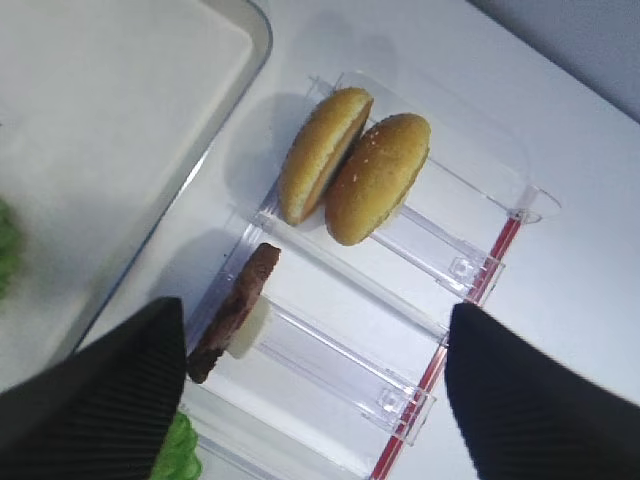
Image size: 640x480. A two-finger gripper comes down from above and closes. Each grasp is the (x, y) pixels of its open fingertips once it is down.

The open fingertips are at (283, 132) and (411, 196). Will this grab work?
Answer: Yes

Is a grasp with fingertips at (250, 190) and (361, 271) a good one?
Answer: No

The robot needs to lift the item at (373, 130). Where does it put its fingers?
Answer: [[280, 136], [410, 202]]

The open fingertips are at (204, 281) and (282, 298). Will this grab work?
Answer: Yes

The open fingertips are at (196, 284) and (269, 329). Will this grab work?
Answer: Yes

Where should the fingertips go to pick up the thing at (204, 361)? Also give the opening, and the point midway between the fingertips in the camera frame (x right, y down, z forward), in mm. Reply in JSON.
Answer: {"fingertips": [[204, 291], [260, 323]], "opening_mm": 38, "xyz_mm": [-52, 48, 285]}

